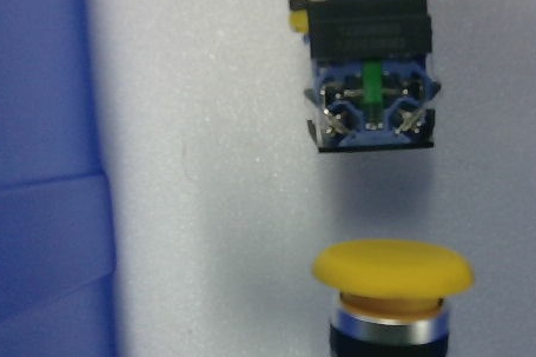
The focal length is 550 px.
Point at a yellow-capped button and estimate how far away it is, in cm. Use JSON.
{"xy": [385, 269], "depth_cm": 12.8}
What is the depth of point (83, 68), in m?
0.169
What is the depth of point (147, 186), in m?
0.179
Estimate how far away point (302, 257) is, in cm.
18.4
